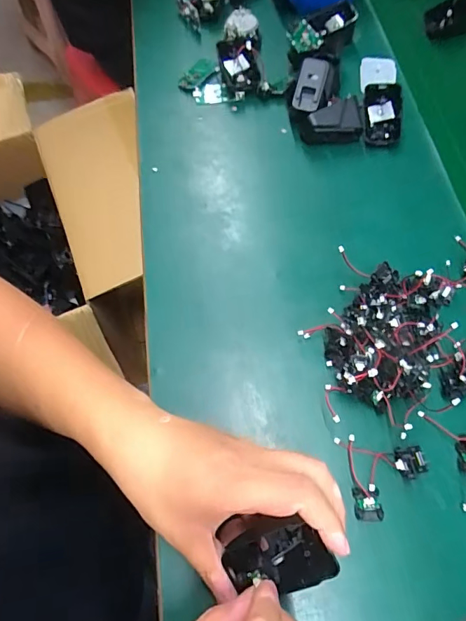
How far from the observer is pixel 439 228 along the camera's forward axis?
0.450 metres

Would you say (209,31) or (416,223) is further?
(209,31)

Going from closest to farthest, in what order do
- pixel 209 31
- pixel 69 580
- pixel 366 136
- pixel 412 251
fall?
pixel 69 580, pixel 412 251, pixel 366 136, pixel 209 31

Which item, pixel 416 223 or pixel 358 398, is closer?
pixel 358 398

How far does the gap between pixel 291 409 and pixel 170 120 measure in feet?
1.259

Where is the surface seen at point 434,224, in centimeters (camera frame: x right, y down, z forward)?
(21.2, -9.1, 45.2)

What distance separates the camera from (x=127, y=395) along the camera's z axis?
1.095 feet

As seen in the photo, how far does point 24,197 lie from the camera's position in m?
0.809

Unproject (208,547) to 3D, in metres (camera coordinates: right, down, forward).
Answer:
(-0.015, 0.153, 0.290)

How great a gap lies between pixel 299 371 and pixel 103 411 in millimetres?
180

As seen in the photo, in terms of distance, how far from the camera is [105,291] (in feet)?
1.955

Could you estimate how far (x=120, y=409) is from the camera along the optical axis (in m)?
0.321

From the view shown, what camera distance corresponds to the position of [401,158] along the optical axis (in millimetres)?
489

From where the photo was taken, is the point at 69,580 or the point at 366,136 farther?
the point at 366,136

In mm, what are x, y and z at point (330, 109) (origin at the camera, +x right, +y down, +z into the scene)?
(111, -229, 488)

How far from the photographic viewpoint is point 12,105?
717 mm

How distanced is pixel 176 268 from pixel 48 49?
1294 mm

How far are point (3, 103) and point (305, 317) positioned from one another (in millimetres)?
636

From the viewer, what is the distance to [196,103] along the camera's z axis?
55.5cm

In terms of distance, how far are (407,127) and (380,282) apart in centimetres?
21.9

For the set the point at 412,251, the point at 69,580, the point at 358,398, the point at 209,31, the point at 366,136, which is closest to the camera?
the point at 69,580

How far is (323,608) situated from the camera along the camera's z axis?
334 mm

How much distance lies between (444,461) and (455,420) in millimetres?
36
